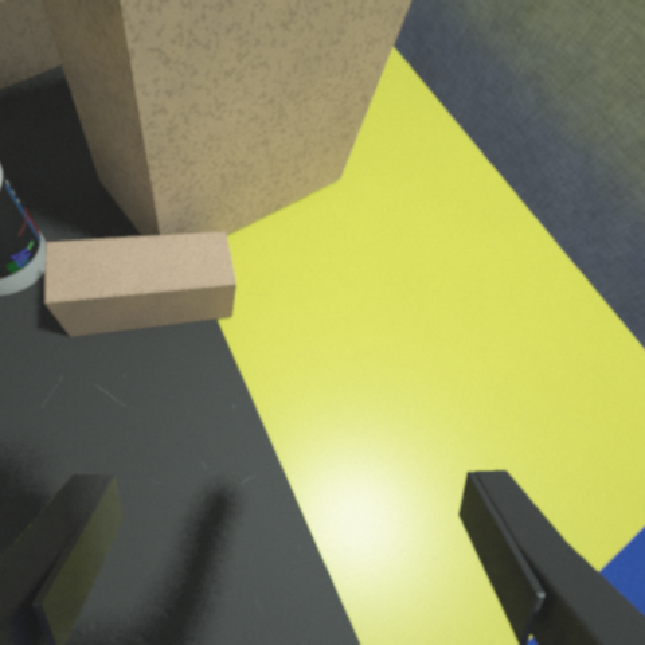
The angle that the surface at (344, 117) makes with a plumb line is 0°.
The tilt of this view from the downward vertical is 30°.
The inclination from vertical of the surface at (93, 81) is 0°.
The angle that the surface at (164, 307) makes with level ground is 90°.
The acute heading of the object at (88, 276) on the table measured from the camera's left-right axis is 15°.
